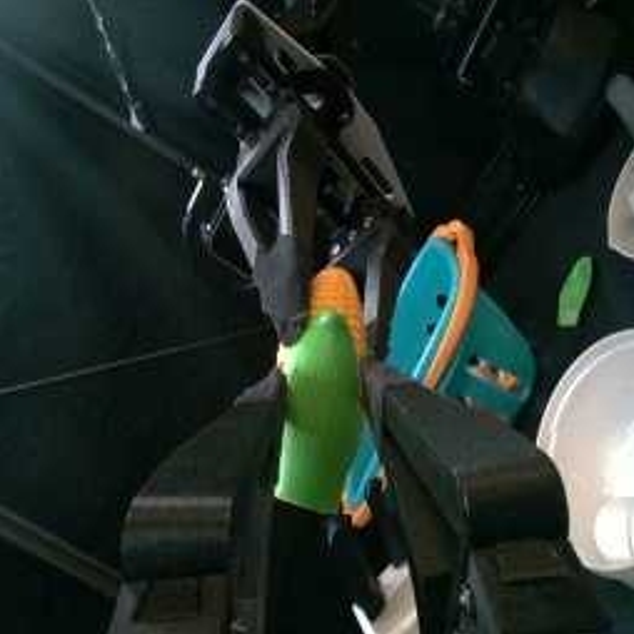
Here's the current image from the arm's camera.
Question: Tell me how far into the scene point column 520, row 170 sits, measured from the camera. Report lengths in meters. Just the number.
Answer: 0.533

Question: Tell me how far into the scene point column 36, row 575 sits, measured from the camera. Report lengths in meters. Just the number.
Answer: 0.381

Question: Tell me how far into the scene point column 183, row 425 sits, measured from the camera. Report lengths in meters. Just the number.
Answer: 0.527

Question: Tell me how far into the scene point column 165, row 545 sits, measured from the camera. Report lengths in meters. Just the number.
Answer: 0.069

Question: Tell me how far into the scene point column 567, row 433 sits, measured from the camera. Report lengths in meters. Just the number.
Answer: 0.289

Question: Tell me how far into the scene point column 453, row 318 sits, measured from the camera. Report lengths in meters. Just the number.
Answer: 0.346

